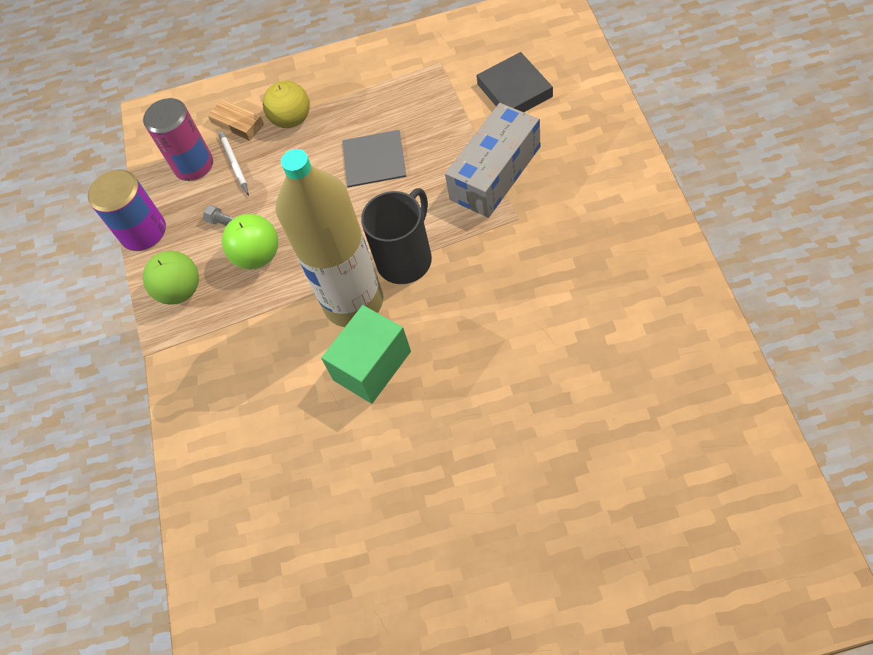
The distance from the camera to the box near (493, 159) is 1.24 m.
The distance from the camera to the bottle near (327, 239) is 1.02 m.
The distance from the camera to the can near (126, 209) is 1.23 m.
